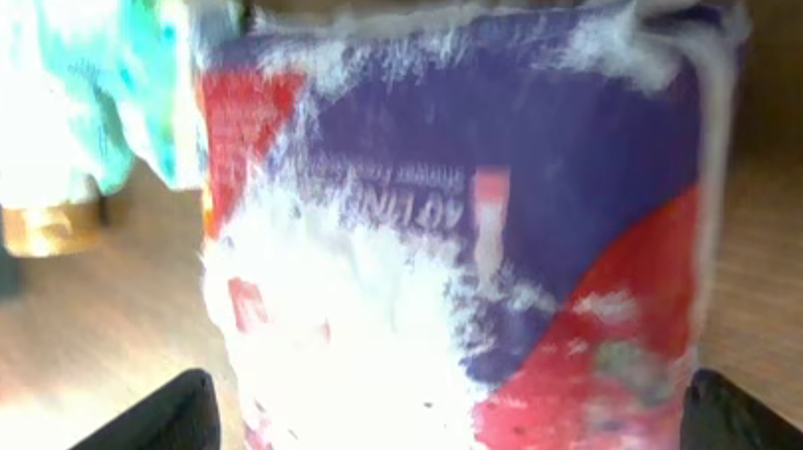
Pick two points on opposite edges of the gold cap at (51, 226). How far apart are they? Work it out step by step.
True span ≈ 2.6 cm
Opposite edges: (49, 206), (54, 254)
Apparent span = √((54 - 49)² + (254 - 206)²) = 48 px
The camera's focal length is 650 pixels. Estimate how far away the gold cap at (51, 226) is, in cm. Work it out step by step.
Depth = focal length · true span / apparent span = 650 · 2.6 / 48 = 35.2 cm
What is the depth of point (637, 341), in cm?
9.5
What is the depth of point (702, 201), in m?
0.10
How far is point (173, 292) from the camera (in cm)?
33.1
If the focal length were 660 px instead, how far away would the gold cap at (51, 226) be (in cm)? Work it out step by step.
Depth = focal length · true span / apparent span = 660 · 2.6 / 48 = 35.8 cm
